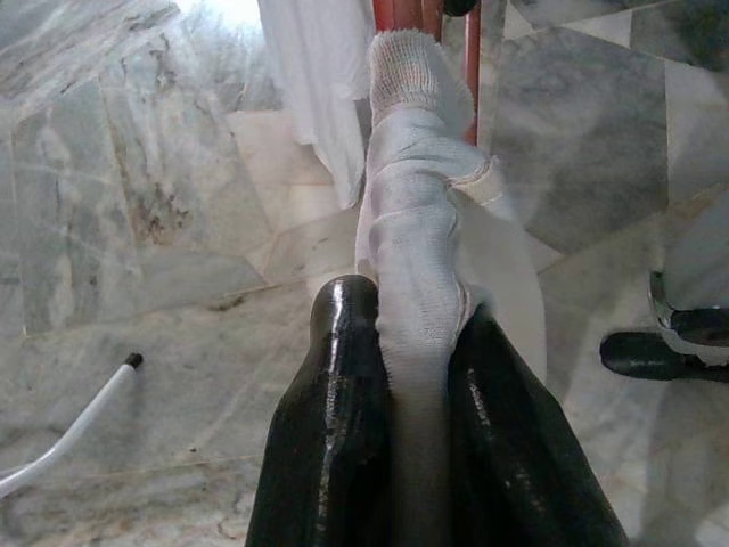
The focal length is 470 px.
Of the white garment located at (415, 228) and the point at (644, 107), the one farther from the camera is the point at (644, 107).
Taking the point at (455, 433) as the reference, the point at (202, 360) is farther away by 0.789 m.
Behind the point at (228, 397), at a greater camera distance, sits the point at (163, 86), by 0.386 m.
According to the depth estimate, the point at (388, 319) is 0.069 m from the camera.
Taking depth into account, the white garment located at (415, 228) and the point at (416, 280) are 0.011 m apart.
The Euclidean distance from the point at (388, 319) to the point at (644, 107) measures 0.970 m.
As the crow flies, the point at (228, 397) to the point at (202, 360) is 0.092 m.
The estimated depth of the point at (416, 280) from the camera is 0.070 m.
